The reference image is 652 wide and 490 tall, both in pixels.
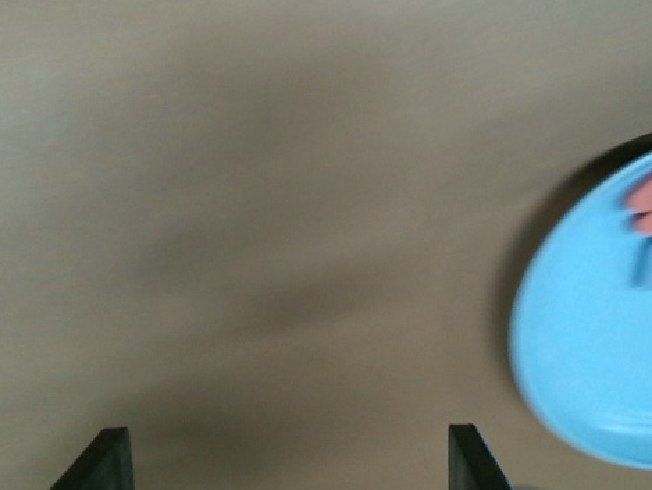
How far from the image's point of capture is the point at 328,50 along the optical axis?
0.244 m

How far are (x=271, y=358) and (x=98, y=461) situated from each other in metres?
0.189

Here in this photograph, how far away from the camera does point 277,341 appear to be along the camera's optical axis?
31.1cm

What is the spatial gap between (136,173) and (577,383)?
0.872ft

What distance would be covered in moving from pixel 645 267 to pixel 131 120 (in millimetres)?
268

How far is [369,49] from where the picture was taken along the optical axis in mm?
243

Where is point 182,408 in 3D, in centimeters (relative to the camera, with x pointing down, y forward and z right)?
(10.2, 33.6, -8.9)

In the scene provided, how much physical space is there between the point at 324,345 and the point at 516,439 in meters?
0.135

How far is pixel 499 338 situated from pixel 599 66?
0.490ft

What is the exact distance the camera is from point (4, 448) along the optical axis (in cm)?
35.9

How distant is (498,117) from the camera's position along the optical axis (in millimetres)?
252

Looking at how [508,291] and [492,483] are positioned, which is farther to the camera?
[508,291]

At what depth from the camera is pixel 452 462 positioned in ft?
0.472

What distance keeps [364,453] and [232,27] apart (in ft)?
0.854

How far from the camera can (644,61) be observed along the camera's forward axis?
0.238 meters

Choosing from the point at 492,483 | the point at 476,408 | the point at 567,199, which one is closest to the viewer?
the point at 492,483

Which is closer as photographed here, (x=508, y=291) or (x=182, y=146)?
(x=182, y=146)

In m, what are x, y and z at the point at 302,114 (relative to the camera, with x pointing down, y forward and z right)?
(-0.062, 0.257, -0.011)

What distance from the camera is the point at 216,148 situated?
266 millimetres

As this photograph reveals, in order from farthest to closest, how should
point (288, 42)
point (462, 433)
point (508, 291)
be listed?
point (508, 291)
point (288, 42)
point (462, 433)

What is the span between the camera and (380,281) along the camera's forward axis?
0.292m

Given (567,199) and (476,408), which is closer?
(567,199)

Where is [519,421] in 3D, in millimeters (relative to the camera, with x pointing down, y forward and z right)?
(106, 326, 117)
